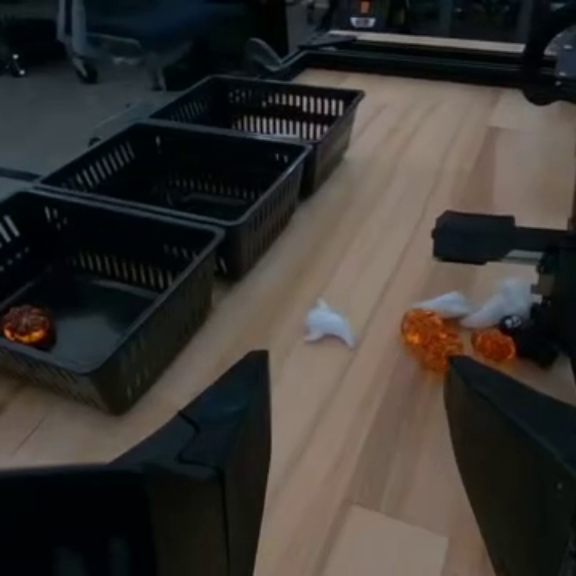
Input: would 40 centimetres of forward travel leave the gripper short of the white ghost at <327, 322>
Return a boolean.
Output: False
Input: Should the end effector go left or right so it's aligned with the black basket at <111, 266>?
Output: Left
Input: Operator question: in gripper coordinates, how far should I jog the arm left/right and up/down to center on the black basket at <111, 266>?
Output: 15.5 centimetres left / 4.2 centimetres down
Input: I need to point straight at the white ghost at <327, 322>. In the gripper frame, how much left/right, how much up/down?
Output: 1.6 centimetres left / 5.9 centimetres down
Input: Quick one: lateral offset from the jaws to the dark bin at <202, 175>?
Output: 11.7 centimetres left
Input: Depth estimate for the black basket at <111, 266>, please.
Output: 33.1 centimetres
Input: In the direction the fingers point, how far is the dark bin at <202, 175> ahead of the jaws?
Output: 32.0 centimetres
